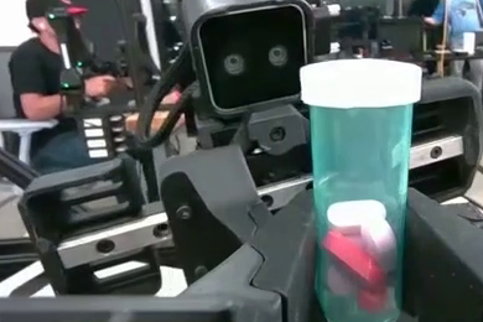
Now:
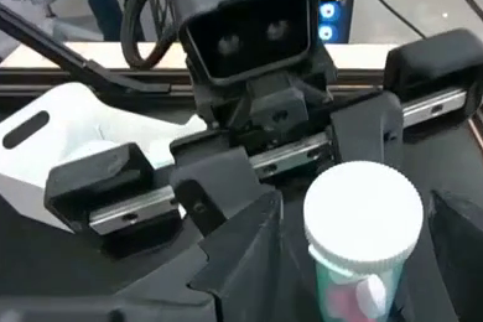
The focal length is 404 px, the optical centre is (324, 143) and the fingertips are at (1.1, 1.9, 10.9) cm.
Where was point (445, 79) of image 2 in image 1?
[442, 128]
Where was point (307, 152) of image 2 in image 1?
[306, 185]
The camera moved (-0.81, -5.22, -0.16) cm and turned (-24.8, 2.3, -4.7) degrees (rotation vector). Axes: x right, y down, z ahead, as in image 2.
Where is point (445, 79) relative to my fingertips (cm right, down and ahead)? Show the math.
Same point in image 1: (442, 128)
Lens distortion: small
With the camera's turn undone = (442, 128) rotated by (24.8, -2.3, 4.7) degrees = (445, -50)
Parallax in y = -50 - 79 = -129 px
Pixels from centre = -50 - 143 = -193 px
Depth = (focal length × move down - pixels from centre × move ahead) / parallax = (404 × (-5.22) - (-193) × (-0.16)) / (-129) = (-2108.88 - 30.88) / (-129) = -2139.76 / (-129) = 16.6 cm
Right of the camera = (x - centre x) × depth / focal length = (445 - 324) × 16.6 / 404 = 5.0 cm
Down from the camera = (y - centre y) × depth / focal length = (79 - 143) × 16.6 / 404 = -2.6 cm
Offset = (right, down, depth) - fingertips = (5.0, -2.6, 16.6) - (1.1, 1.9, 10.9) = (3.9, -4.5, 5.7) cm
Would the fingertips close on that exact spot? no
